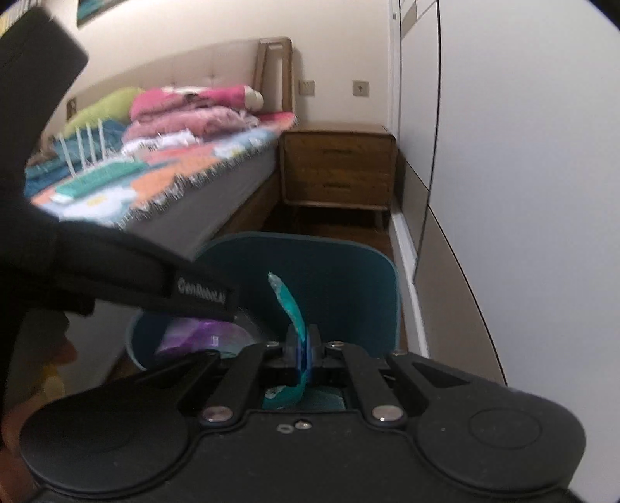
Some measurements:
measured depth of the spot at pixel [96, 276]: 2.5 in
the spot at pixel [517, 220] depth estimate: 11.2 in
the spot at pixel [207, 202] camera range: 25.3 in
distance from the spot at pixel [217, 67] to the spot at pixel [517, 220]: 60.5 in
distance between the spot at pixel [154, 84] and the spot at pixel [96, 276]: 71.1 in
